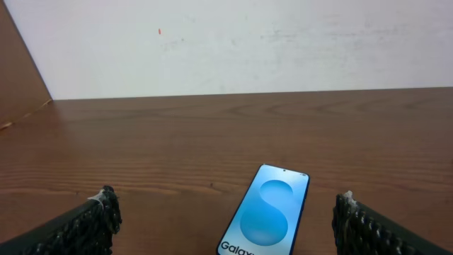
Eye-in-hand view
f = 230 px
Does the phone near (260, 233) appear on the left or right relative to the tool tip? Tell me briefly.
Answer: Looks like right.
